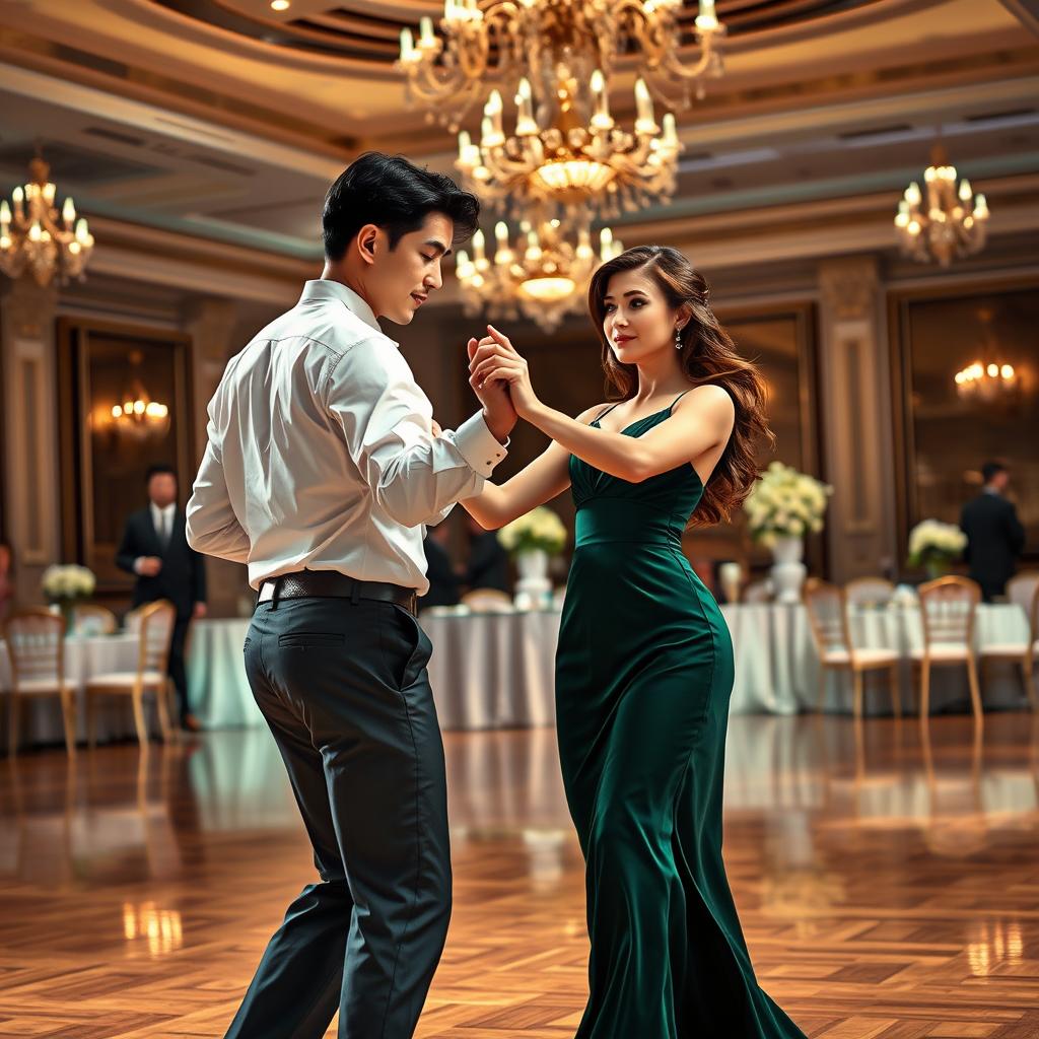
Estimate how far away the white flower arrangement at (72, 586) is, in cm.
1050.0
